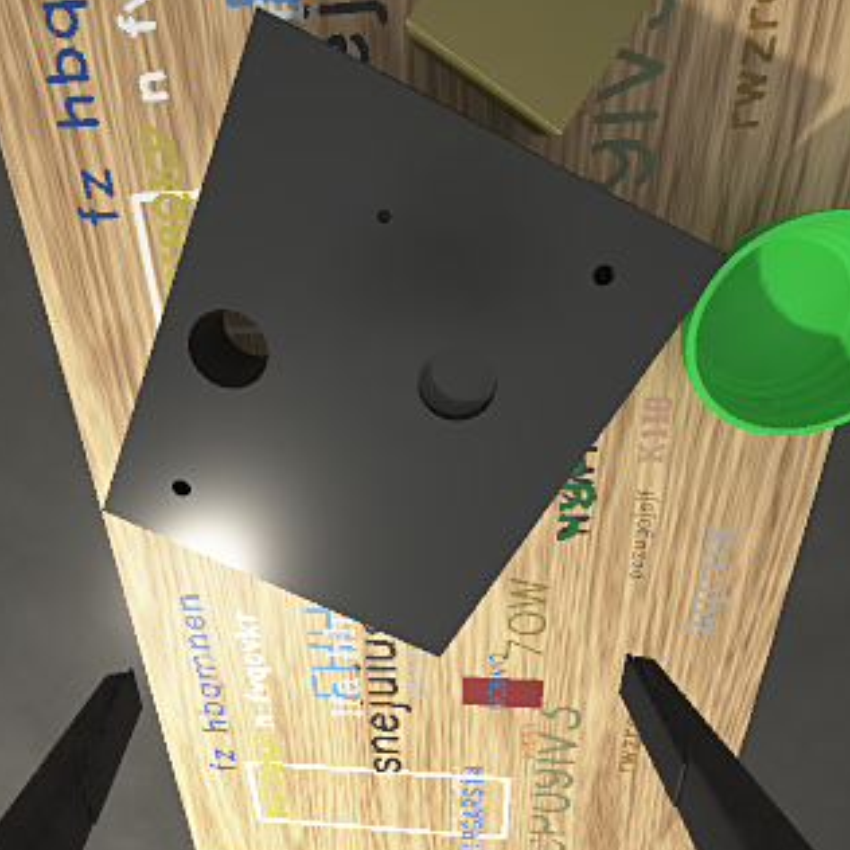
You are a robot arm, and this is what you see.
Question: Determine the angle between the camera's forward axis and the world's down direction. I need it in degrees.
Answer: 24°

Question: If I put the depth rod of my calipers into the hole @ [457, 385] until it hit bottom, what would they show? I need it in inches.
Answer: 0.2 inches

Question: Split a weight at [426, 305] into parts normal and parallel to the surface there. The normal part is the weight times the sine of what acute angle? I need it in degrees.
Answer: 90°

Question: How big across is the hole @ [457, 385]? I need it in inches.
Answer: 1.1 inches

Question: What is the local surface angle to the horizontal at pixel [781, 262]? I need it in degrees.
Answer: 0°

